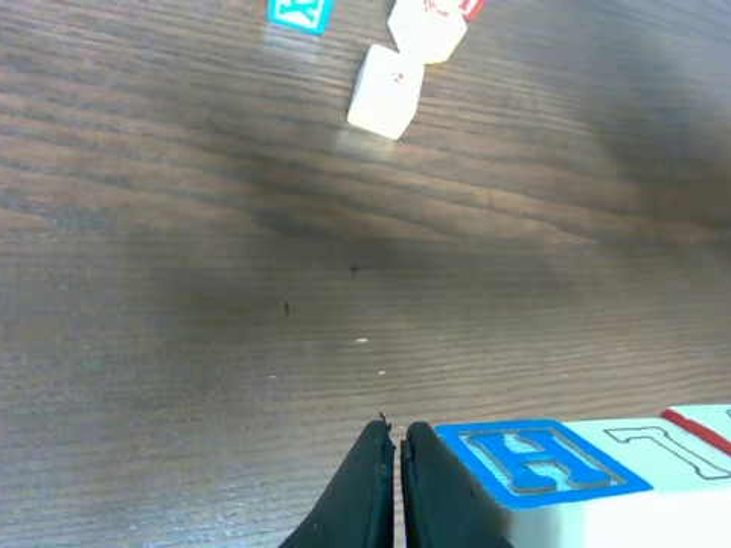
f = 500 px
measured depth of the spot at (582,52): 342mm
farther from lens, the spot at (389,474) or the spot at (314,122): the spot at (314,122)
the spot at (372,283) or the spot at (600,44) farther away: the spot at (600,44)
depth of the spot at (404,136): 274mm
